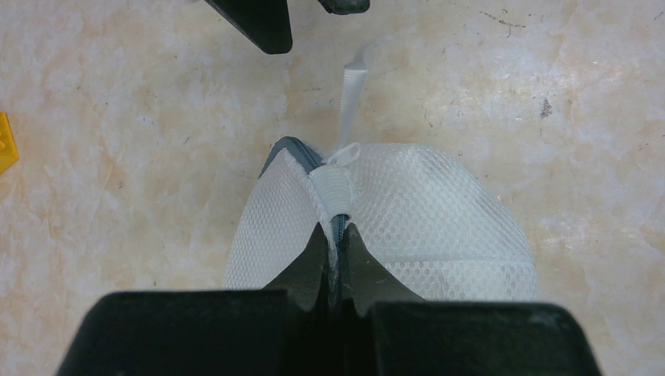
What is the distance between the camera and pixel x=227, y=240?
Pixel x=227, y=240 sits 27.9 cm from the camera.
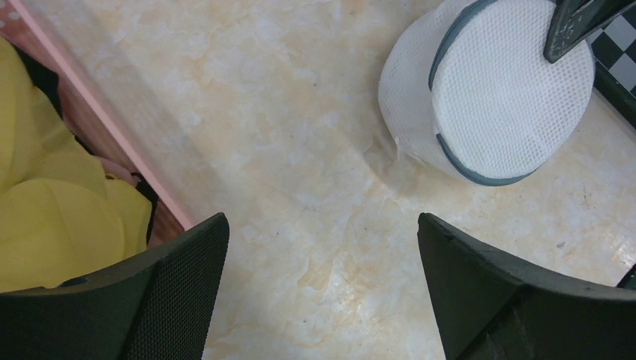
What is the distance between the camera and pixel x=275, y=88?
Pixel x=275, y=88 sits 34.9 cm from the camera.
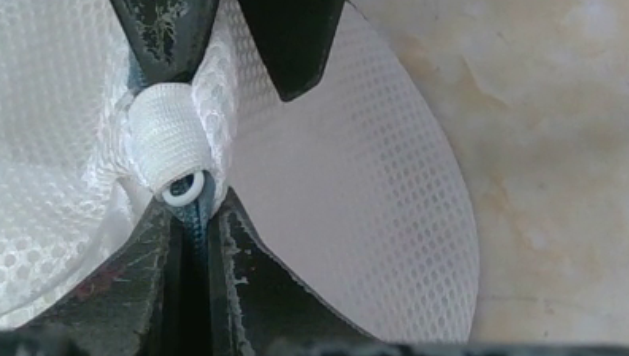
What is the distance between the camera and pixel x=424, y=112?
Pixel x=424, y=112 sits 25.3 cm from the camera.
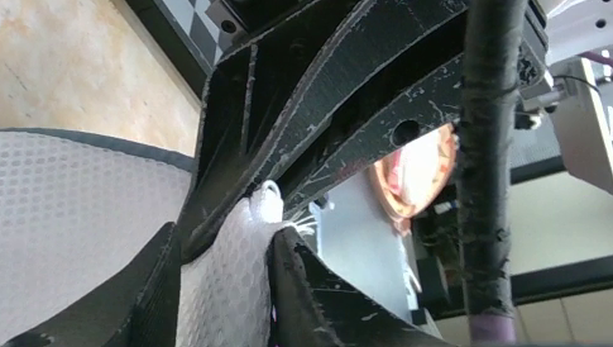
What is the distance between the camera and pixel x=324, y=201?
Pixel x=324, y=201 sits 63.7 cm from the camera.
